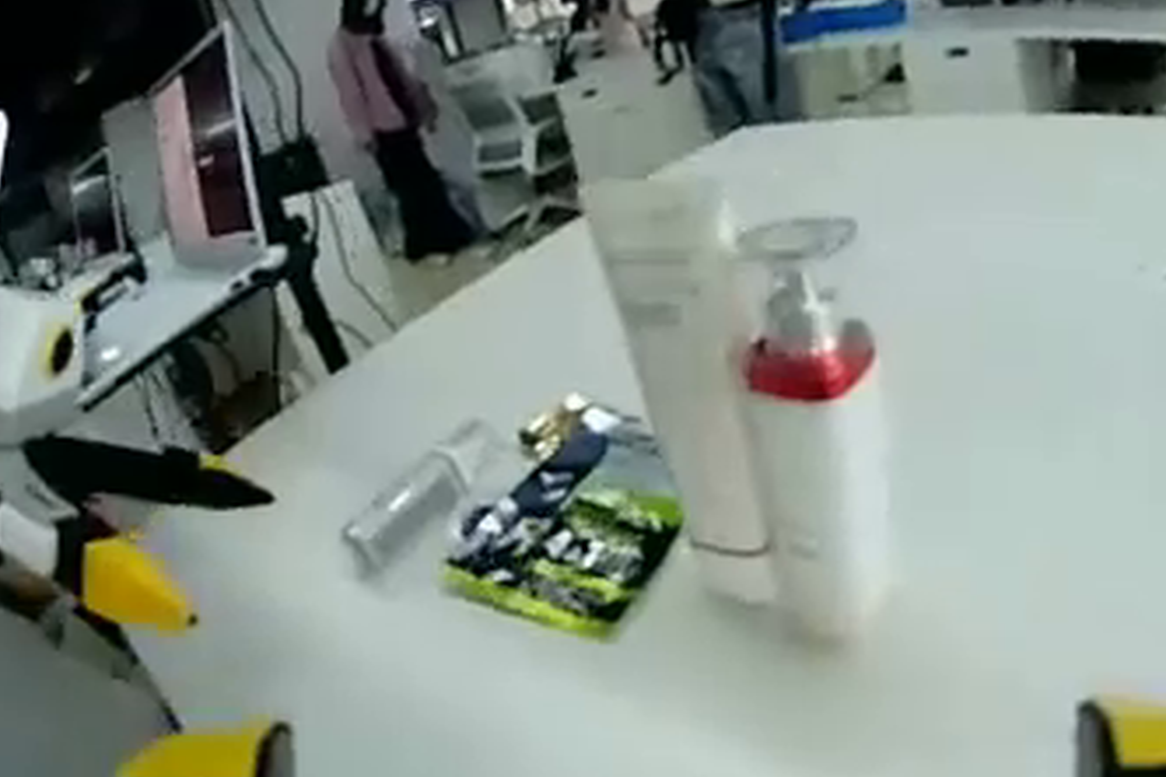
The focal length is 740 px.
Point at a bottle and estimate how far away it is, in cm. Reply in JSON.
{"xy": [810, 365], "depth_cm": 22.9}
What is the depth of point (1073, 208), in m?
0.620
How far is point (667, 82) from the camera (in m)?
2.664
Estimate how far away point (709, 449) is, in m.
0.277
